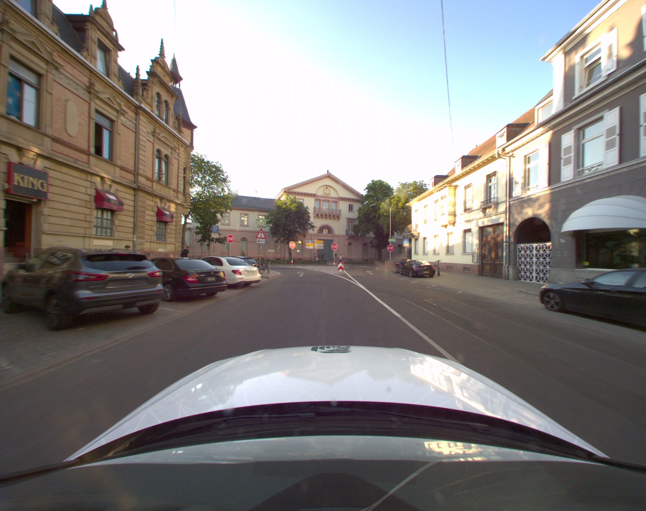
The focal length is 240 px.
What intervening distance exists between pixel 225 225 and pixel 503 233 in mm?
38965

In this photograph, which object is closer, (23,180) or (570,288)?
(570,288)

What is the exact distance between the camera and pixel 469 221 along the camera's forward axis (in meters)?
19.3

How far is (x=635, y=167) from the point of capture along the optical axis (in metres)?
9.07

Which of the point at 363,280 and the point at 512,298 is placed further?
the point at 363,280

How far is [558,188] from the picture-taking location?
1206cm

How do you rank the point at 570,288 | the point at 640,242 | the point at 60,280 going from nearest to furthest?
the point at 60,280
the point at 570,288
the point at 640,242

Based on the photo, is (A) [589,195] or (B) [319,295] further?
(A) [589,195]

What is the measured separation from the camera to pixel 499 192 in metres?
16.1

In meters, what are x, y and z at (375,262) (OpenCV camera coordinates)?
(9.11, 1.66, 46.17)

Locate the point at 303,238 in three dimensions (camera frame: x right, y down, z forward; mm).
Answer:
(-4664, -2888, 46483)

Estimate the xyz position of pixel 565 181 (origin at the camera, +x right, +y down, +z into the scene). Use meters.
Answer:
(11.49, -3.48, 11.68)

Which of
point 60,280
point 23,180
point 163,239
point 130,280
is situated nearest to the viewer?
point 60,280

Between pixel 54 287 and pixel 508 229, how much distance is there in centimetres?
1977

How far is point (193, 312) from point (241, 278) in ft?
14.4

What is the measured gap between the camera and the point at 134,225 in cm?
1461

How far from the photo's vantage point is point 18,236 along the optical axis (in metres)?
10.3

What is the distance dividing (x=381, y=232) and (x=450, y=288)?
1297 inches

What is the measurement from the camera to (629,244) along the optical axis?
36.3ft

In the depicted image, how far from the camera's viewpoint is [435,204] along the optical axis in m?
25.5

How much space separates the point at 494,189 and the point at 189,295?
63.7 feet

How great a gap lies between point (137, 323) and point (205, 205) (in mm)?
23808

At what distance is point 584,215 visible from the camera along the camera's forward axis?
961 centimetres
